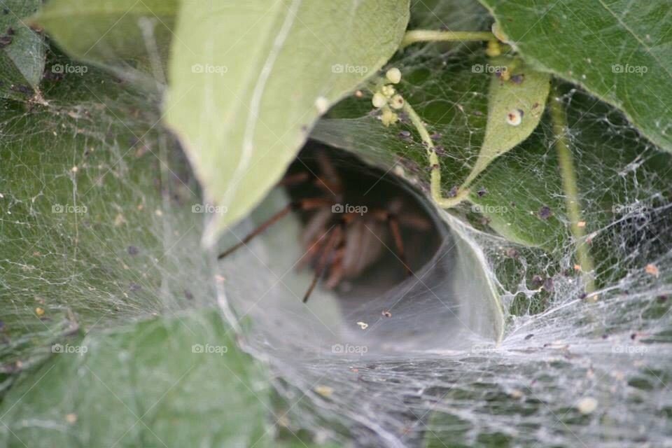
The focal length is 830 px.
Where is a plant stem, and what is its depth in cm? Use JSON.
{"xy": [571, 189], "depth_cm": 11.7}
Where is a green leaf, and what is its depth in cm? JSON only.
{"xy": [511, 111], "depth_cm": 10.9}
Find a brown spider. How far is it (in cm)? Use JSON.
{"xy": [344, 219], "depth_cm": 14.4}
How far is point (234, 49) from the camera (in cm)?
8.6
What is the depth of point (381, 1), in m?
0.102
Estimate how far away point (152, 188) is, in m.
0.124
